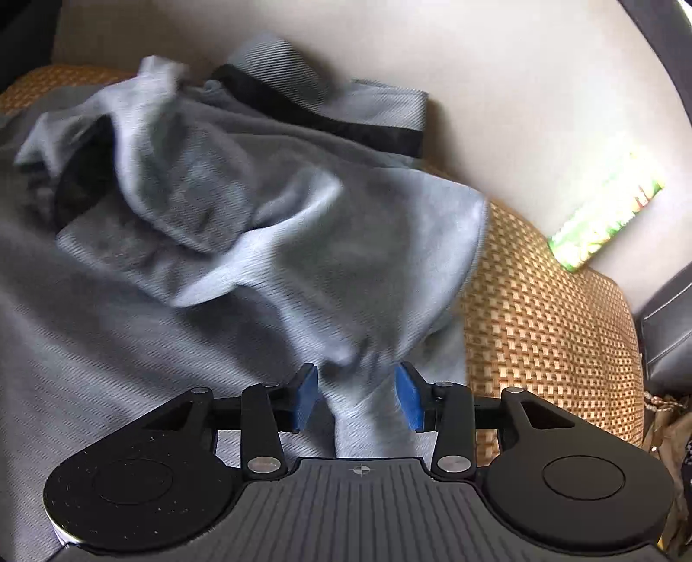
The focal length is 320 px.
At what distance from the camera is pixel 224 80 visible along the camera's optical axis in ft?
0.719

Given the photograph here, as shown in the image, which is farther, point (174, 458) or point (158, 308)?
point (158, 308)

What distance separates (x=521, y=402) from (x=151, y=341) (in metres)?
0.165

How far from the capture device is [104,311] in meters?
0.135

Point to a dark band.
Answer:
(319, 122)

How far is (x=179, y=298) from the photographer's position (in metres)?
0.156

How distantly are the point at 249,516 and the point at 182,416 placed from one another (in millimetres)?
46

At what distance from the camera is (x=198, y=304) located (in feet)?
0.529

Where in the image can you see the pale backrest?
[497,86]

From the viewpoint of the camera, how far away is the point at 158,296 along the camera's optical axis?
152 mm

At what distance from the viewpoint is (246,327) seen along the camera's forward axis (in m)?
0.168

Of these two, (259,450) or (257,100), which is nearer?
(259,450)

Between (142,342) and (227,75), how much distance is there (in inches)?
9.05

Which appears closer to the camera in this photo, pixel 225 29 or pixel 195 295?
pixel 195 295

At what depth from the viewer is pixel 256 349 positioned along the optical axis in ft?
0.541

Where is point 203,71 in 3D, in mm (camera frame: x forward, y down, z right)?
(248, -229, -154)

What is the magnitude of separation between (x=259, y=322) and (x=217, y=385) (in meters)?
0.042

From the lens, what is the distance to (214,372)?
149mm

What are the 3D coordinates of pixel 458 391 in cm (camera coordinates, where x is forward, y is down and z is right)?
(9.5, 3.2, 3.4)
